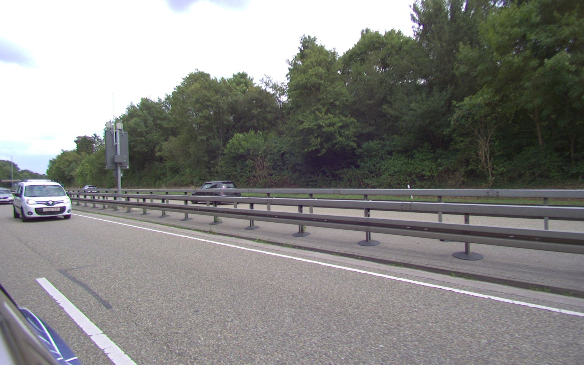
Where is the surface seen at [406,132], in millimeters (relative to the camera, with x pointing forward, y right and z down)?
(26718, 10517, -4187)

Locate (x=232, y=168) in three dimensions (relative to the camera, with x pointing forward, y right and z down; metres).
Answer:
(37.77, -6.80, -1.50)

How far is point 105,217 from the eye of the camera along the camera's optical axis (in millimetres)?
16039

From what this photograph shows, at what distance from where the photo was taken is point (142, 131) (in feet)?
168

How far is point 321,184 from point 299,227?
64.7 ft

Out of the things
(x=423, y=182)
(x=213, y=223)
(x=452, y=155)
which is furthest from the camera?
(x=423, y=182)

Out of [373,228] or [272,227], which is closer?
[373,228]

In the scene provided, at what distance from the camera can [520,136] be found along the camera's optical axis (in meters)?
19.9

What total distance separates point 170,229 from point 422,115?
59.1 ft

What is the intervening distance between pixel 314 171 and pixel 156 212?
55.0 ft

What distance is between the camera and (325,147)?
25253mm

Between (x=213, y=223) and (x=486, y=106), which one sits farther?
(x=486, y=106)

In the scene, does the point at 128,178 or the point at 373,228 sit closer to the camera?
the point at 373,228

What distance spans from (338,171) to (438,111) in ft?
31.2

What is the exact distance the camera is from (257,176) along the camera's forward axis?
34.4 meters

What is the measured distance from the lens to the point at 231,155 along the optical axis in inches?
1444

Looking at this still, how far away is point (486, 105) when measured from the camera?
59.8 ft

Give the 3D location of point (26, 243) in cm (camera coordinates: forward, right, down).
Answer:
(836, -720, 167)

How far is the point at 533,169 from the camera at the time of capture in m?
18.2

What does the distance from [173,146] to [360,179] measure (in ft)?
105

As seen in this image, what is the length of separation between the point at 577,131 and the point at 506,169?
3.81 meters

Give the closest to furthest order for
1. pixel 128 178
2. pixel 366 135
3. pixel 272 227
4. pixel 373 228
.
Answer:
pixel 373 228
pixel 272 227
pixel 366 135
pixel 128 178

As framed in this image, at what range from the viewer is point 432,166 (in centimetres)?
2167
